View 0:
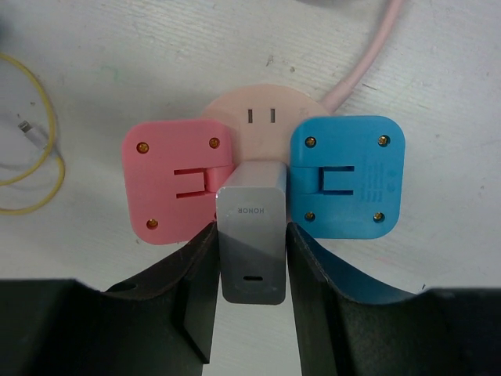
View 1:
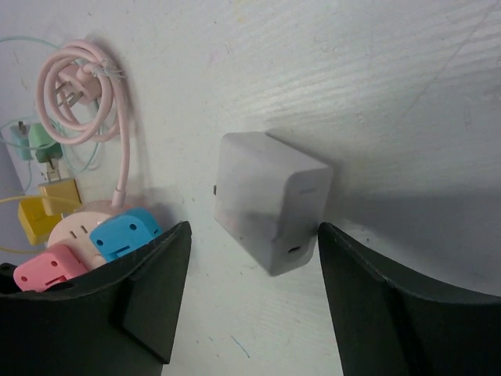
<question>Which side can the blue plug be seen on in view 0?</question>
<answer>right</answer>
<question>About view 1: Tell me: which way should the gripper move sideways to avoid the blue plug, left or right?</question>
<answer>right</answer>
